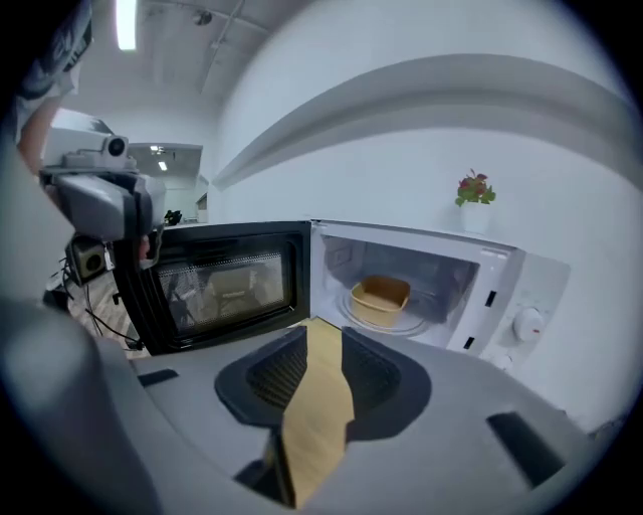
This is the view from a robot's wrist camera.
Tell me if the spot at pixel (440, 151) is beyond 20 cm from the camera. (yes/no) yes
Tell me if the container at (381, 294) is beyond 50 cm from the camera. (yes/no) no
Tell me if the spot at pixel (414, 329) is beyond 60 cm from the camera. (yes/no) no
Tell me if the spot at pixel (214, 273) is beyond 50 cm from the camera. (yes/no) no
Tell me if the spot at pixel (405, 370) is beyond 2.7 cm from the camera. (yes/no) yes
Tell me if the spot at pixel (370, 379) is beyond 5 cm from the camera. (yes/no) yes
